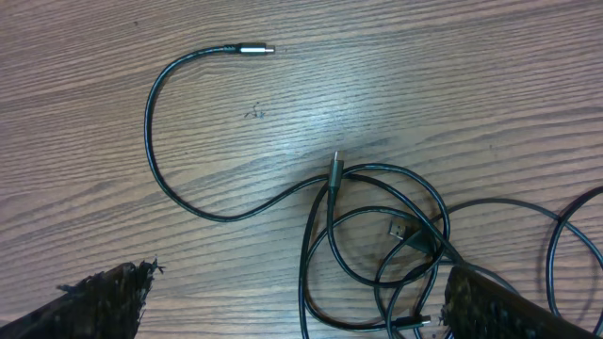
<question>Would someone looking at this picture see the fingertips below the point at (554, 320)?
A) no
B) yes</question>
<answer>A) no</answer>
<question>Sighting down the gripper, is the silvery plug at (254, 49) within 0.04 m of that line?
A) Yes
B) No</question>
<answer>B) No</answer>
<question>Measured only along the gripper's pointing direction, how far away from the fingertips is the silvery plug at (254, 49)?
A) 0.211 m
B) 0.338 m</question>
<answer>A) 0.211 m</answer>
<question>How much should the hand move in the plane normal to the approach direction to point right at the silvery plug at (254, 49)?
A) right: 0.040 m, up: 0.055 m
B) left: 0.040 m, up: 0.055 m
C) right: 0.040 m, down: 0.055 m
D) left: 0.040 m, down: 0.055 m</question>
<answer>B) left: 0.040 m, up: 0.055 m</answer>
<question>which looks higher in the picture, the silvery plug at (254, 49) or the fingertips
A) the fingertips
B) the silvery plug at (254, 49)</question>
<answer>B) the silvery plug at (254, 49)</answer>
